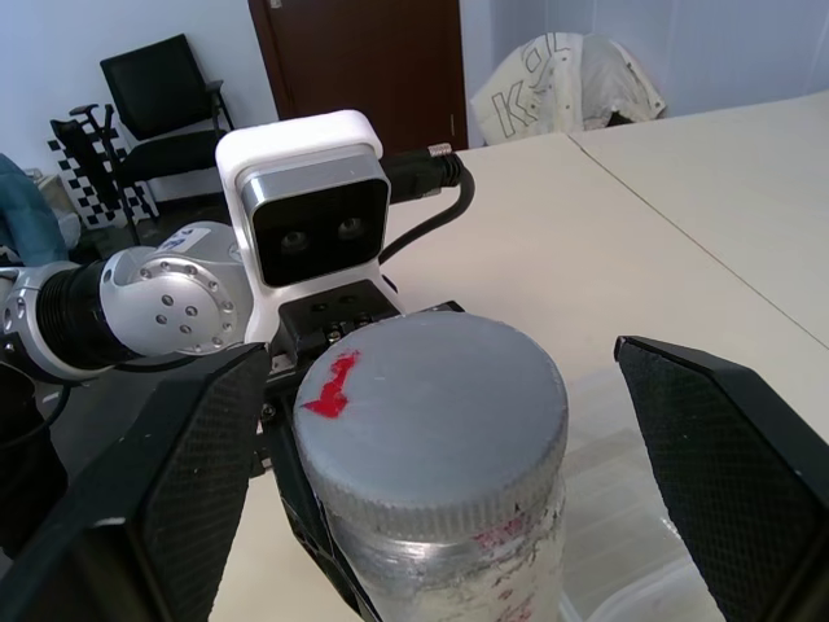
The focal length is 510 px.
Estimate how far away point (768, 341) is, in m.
0.350
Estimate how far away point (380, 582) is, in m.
0.093
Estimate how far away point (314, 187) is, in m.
0.148
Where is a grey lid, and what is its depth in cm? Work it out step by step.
Pixel: (444, 441)
Endpoints: (300, 452), (565, 401)
Size in pixels = sqrt((565 - 300)^2 + (452 - 401)^2) = 270 px
Physical size ≈ 4.7 cm
Depth = focal length * physical size / size in pixels = 510 * 4.7 / 270 = 8.9 cm
